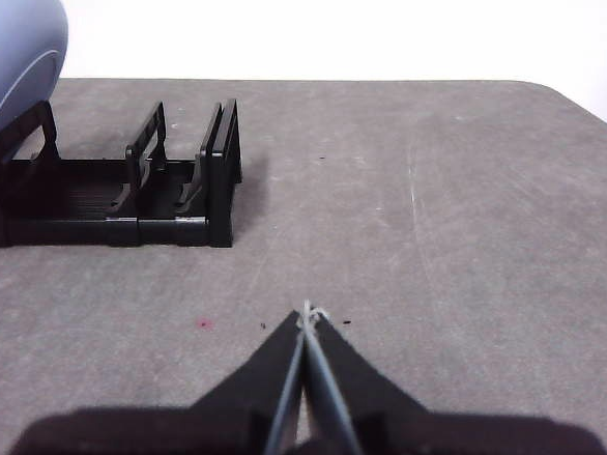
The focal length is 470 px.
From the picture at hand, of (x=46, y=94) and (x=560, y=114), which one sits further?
(x=560, y=114)

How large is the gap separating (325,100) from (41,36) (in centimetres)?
40.2

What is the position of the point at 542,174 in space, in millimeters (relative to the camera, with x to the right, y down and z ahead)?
(243, -54, 474)

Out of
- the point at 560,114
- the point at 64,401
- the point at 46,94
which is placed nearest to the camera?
the point at 64,401

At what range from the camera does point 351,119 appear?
594mm

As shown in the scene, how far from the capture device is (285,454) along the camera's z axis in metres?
0.091

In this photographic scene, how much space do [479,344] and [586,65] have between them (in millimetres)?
661

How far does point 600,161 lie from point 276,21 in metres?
0.471

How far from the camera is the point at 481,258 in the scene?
1.160 ft

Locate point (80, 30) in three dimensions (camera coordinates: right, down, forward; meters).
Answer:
(-0.324, -0.286, 0.688)

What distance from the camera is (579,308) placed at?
310 millimetres

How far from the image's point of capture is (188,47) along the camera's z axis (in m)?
0.709

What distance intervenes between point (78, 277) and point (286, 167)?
0.227m

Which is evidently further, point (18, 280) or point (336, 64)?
point (336, 64)

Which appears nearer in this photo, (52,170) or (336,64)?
(52,170)

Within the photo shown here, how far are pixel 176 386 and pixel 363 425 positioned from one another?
0.208m

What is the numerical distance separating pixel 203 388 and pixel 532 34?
723 millimetres

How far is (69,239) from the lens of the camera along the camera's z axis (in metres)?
0.356

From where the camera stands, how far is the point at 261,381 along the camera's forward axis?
87mm

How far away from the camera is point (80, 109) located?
1.968ft

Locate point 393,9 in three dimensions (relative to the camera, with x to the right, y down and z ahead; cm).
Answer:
(13.2, -32.1, 69.3)

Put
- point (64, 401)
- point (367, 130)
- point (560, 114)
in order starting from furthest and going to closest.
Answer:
point (560, 114) > point (367, 130) > point (64, 401)

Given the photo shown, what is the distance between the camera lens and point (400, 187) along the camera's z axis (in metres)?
0.449
